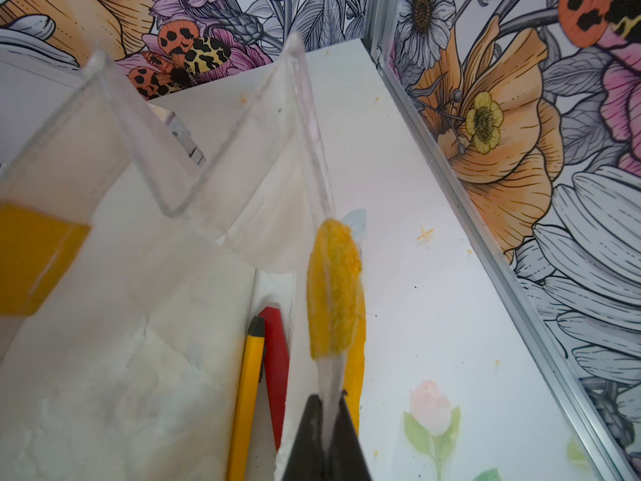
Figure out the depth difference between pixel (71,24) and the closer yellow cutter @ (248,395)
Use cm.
6.5 cm
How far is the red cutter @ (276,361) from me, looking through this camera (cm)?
28.4 cm
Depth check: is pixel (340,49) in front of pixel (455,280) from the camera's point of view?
Nope
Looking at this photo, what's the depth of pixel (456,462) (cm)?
25.5 cm
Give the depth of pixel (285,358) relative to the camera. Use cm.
28.5 cm
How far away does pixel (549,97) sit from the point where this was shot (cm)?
26.3 cm
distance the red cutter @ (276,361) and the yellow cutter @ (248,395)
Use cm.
3.9 cm
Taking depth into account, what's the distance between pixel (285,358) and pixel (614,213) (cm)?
33.5 cm
